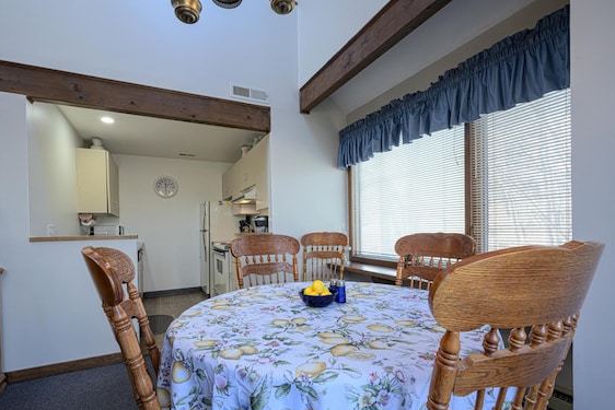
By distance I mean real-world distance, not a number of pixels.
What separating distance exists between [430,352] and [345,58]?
7.60 ft

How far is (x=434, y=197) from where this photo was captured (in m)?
2.41

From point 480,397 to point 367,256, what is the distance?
2644 mm

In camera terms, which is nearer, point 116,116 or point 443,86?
point 443,86

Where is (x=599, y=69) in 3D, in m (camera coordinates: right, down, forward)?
(1.07, -0.50, 1.13)

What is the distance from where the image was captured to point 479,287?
0.44 meters

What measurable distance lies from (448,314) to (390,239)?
248 cm

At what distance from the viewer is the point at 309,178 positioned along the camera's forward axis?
3.17 meters

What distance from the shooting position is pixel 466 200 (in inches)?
83.4

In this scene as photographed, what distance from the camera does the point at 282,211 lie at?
118 inches

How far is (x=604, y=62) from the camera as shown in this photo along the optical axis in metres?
1.12

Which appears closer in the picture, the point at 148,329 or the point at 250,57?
the point at 148,329

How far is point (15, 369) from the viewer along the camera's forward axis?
1953mm

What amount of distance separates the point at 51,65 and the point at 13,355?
2185 mm

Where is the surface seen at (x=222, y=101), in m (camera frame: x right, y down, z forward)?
(-0.82, -0.99, 2.78)

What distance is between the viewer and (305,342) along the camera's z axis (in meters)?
0.80

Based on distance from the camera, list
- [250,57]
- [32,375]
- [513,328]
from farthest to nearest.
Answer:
1. [250,57]
2. [32,375]
3. [513,328]

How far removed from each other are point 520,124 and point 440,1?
0.88 m

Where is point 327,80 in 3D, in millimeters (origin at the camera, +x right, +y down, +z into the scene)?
(177, -1128, 2678)

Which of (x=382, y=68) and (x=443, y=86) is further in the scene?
(x=382, y=68)

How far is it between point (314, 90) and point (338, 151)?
29.4 inches

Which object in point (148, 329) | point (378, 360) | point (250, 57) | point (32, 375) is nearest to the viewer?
point (378, 360)

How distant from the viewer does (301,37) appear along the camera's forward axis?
315 centimetres
